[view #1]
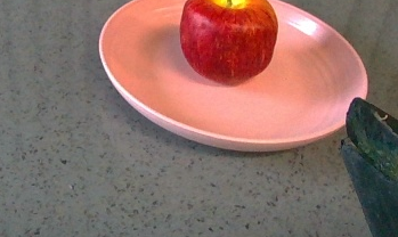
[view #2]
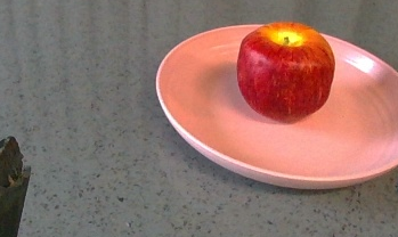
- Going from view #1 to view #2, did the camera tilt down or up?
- Up.
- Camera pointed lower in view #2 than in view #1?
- No.
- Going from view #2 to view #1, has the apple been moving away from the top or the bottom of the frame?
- The bottom.
